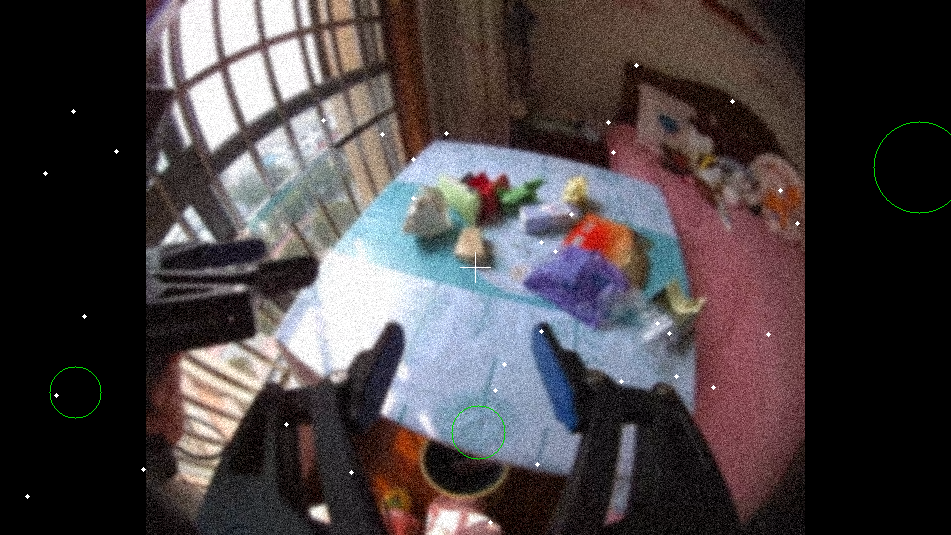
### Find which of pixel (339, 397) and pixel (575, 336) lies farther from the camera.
Pixel (575, 336) is further.

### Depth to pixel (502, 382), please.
Depth: 29.3cm.

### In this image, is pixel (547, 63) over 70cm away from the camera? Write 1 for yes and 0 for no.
1

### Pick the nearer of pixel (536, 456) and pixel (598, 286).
Pixel (536, 456) is nearer the lens.

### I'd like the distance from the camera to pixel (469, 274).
Close to 39.4cm.

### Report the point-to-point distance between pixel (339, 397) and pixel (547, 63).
Straight line: 168.2cm.

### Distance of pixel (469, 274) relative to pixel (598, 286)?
roughly 19.6cm

